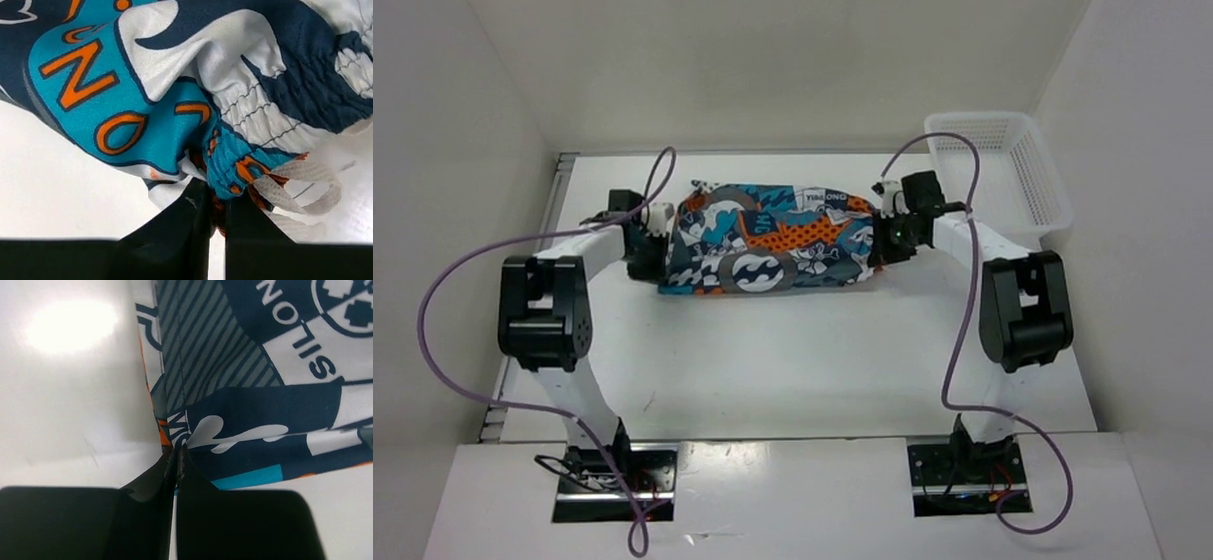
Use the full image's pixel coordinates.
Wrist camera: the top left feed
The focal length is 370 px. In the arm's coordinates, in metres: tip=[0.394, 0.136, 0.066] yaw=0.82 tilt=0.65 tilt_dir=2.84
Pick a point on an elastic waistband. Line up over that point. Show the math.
Elastic waistband: pixel (233, 172)
Where the gripper would land: (256, 135)
Offset right in the picture ~ 0.018 m (measured in the arm's xy plane; from this camera angle, the point appears left of the landing spot)
Offset up in the picture ~ 0.018 m (measured in the arm's xy plane; from this camera angle, the point appears below the landing spot)
Picture right, in the arm's axes = (cos(yaw), sin(yaw)) = (cos(0.82), sin(0.82)) = (0.682, 0.731)
Picture up, in the arm's axes = (-sin(yaw), cos(yaw)) = (-0.731, 0.682)
Move = offset right * picture right + offset up * picture up = 0.018 * (0.682, 0.731) + 0.018 * (-0.731, 0.682) = (-0.001, 0.025) m
New position = tip + move = (0.394, 0.136) + (-0.001, 0.025) = (0.393, 0.161) m
Length of the move = sqrt((-0.001)**2 + 0.025**2) = 0.025 m
Lined up before moving (within 0.02 m)? 0.025 >= 0.02, so no
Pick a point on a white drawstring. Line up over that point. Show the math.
White drawstring: pixel (304, 191)
Where the gripper would land: (256, 135)
Offset right in the picture ~ 0.027 m
Offset up in the picture ~ -0.025 m
Picture right, in the arm's axes = (cos(yaw), sin(yaw)) = (cos(0.82), sin(0.82)) = (0.682, 0.731)
Picture up, in the arm's axes = (-sin(yaw), cos(yaw)) = (-0.731, 0.682)
Move = offset right * picture right + offset up * picture up = 0.027 * (0.682, 0.731) + (-0.025) * (-0.731, 0.682) = (0.037, 0.003) m
New position = tip + move = (0.394, 0.136) + (0.037, 0.003) = (0.431, 0.139) m
Length of the move = sqrt(0.037**2 + 0.003**2) = 0.037 m
Lined up before moving (within 0.02 m)? 0.037 >= 0.02, so no
